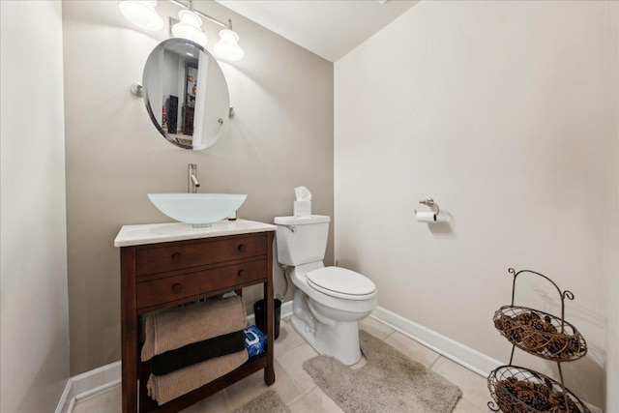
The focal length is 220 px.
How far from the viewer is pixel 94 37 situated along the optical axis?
3.49ft

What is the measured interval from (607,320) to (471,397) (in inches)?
25.3

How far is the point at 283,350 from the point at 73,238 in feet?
4.12

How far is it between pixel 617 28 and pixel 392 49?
1.07 m

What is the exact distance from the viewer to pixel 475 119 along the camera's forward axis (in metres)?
1.22

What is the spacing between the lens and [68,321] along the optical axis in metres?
1.03

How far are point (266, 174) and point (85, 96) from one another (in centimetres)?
99

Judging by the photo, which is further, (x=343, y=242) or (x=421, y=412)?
(x=343, y=242)

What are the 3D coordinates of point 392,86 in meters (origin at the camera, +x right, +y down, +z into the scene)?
(0.60, -0.87, 1.61)

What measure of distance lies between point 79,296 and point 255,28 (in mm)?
1909

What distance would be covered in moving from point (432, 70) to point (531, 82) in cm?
51

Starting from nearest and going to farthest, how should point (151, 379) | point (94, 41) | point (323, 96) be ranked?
point (151, 379), point (94, 41), point (323, 96)

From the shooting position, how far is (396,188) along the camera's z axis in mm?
1594

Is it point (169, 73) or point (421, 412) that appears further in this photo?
point (169, 73)

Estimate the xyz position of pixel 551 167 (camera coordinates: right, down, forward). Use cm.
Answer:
(110, -18, 100)

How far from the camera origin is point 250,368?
1.08 m

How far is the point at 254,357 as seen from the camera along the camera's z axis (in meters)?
1.12

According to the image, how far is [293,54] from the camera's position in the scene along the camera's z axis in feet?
5.82

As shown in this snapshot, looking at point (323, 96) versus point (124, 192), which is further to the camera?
point (323, 96)

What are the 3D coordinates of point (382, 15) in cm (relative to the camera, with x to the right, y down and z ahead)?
(51, -132, 154)

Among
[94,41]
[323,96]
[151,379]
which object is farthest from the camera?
[323,96]

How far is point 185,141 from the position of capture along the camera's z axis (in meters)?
1.30

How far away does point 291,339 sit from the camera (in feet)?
4.93
